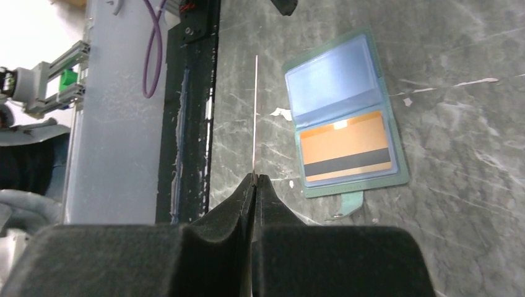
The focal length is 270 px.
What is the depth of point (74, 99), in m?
0.73
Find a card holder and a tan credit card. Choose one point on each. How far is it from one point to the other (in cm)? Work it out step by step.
Card holder: pixel (347, 134), depth ≈ 26.0 cm
Tan credit card: pixel (345, 151), depth ≈ 26.0 cm
Gap in the image plane ≈ 1.6 cm
Depth gap = 26.0 - 26.0 = 0.0 cm
Straight-line distance = √(gap in the image plane² + depth gap²) = √(1.6² + 0.0²) = 1.6 cm
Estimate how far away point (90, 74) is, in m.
0.70
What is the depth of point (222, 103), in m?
0.39
